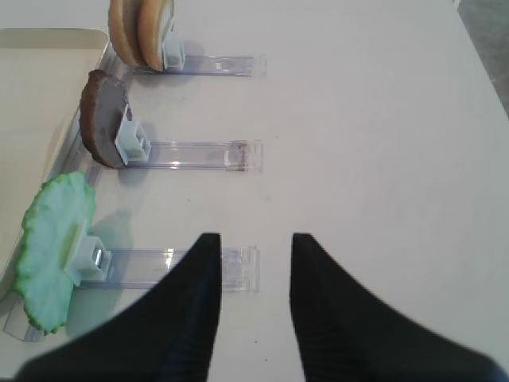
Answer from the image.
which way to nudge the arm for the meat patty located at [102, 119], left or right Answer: left
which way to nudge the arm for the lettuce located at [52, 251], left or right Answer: left
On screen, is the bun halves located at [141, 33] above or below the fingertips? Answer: above
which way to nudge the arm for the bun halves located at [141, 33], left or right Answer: left
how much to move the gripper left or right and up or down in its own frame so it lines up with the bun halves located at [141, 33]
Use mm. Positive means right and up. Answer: -121, 59
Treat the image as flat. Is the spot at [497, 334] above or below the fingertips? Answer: below
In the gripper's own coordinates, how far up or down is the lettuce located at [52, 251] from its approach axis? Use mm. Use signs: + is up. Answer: -77
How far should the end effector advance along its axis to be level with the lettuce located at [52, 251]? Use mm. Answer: 128
